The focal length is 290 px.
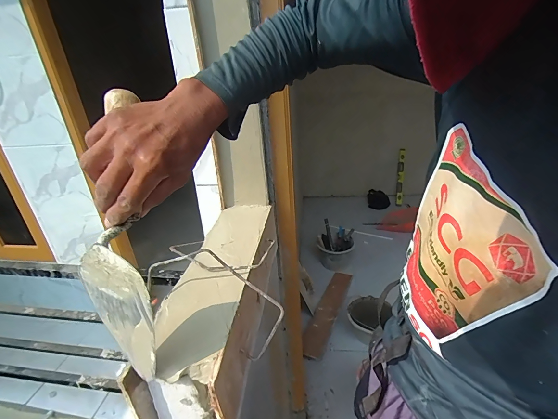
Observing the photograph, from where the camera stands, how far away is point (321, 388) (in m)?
1.298

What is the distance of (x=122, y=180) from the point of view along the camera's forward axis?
0.911ft

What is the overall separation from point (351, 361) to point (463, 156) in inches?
54.74

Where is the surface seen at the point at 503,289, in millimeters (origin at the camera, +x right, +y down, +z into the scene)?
(156, 56, 205)

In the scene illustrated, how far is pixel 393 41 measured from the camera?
312 mm

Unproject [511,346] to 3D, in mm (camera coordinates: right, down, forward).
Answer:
(162, 95, 205)

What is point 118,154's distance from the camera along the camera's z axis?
0.876ft

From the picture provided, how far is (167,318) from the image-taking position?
40.1cm

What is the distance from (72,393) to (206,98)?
1911mm

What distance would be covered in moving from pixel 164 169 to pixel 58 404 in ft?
6.136

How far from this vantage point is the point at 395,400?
45.8 centimetres

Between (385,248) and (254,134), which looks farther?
(385,248)

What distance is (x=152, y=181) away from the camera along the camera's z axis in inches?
11.00

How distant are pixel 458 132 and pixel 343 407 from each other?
1.344m

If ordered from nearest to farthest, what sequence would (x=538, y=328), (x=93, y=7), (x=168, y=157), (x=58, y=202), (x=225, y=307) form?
1. (x=538, y=328)
2. (x=168, y=157)
3. (x=225, y=307)
4. (x=93, y=7)
5. (x=58, y=202)

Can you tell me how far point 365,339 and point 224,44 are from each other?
4.670ft

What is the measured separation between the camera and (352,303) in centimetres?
161.8

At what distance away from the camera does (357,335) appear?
4.896 feet

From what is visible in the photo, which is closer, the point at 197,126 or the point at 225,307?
the point at 197,126

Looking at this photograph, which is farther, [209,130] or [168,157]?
[209,130]

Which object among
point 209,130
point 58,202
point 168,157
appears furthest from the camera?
point 58,202

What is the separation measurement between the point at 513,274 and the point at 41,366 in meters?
1.960

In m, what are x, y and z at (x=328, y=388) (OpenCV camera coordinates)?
(0.218, 0.788, 1.292)
